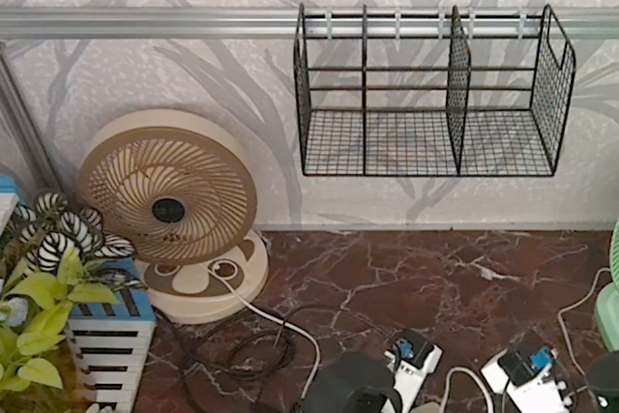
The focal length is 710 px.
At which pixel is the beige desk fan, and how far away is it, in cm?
(174, 189), 93.6 cm
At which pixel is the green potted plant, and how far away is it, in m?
(7, 330), 0.817 m
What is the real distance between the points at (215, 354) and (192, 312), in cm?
8.0
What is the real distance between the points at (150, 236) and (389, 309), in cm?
38.1
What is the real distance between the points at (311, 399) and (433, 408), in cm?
39.8
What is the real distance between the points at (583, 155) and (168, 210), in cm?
66.0
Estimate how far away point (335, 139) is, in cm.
96.1
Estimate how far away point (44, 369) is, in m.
0.757
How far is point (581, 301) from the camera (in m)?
1.123
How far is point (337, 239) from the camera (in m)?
1.230
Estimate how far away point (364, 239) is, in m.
1.224
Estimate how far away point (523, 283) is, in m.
1.161
